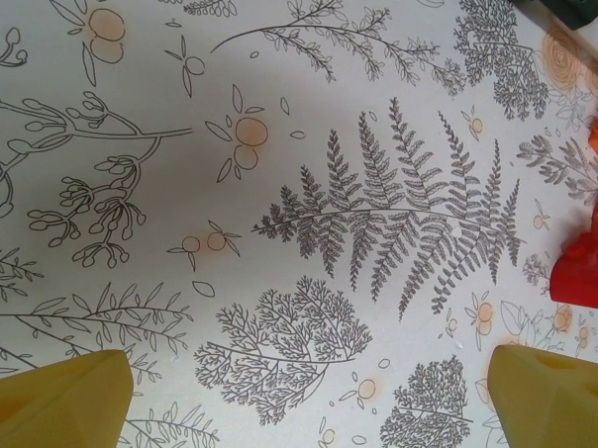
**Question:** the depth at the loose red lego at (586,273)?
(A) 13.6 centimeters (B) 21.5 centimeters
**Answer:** B

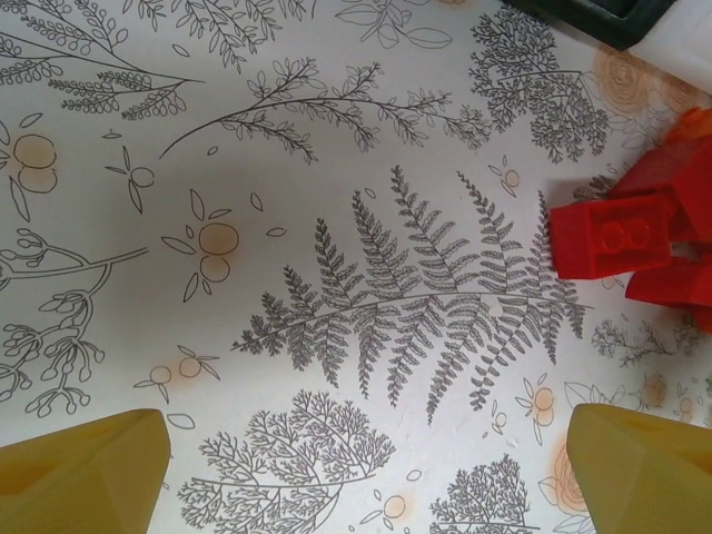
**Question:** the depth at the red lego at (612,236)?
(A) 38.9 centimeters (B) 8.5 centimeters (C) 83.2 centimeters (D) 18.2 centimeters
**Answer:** D

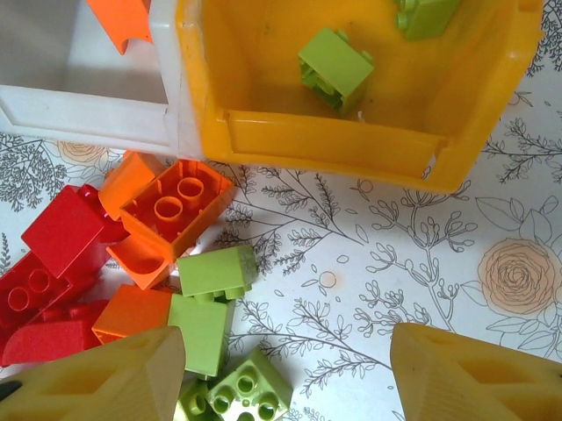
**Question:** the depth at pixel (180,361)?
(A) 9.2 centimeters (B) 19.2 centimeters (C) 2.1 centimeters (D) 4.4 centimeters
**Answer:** A

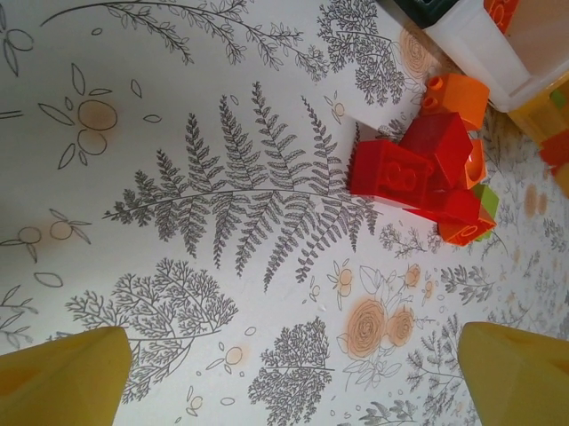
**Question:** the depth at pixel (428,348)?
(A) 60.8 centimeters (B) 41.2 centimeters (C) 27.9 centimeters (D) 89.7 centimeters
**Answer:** C

